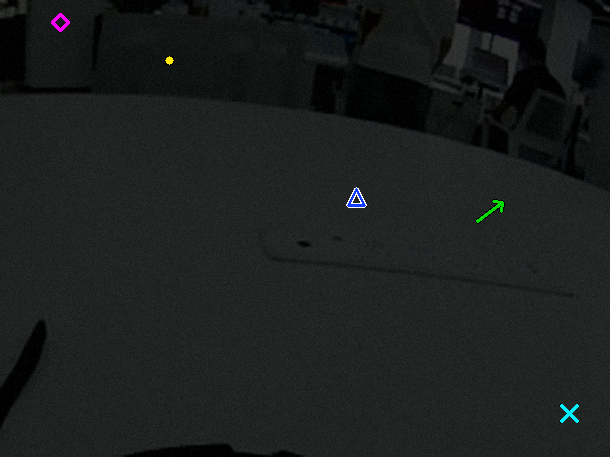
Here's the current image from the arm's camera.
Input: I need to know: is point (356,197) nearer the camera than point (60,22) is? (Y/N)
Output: Y
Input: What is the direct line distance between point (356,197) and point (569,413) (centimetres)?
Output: roughly 30.3 centimeters
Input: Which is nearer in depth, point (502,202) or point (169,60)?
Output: point (502,202)
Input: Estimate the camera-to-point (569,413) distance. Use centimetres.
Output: roughly 25.8 centimeters
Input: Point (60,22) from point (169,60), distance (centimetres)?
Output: roughly 436.8 centimeters
